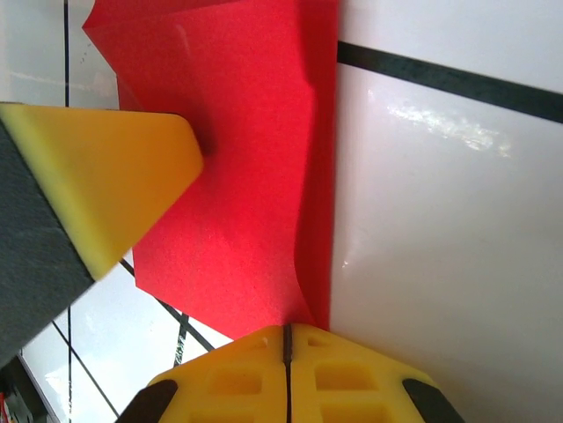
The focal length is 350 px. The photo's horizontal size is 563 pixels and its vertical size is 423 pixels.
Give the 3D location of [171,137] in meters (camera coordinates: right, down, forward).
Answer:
(-0.026, -0.018, 0.082)

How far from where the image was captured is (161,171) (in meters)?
0.079

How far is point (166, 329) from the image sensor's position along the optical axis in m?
0.138

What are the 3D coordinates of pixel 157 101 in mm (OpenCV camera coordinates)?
(-37, -34, 104)

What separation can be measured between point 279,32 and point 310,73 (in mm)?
11

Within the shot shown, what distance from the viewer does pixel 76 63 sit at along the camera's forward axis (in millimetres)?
144

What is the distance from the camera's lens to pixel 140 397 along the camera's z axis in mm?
59

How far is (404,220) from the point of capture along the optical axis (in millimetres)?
70

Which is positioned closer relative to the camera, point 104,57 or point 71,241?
point 71,241

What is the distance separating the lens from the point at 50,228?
6.2 centimetres

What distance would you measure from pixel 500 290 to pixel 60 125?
0.084 metres

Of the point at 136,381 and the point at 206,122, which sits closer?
the point at 206,122

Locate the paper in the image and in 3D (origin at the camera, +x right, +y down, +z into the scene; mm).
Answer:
[238,176], at (-11, -10, 91)

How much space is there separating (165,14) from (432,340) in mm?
102

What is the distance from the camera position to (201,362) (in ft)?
0.228

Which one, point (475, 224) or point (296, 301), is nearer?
point (475, 224)

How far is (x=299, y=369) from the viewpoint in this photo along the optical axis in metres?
0.067

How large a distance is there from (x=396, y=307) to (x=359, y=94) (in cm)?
4.6
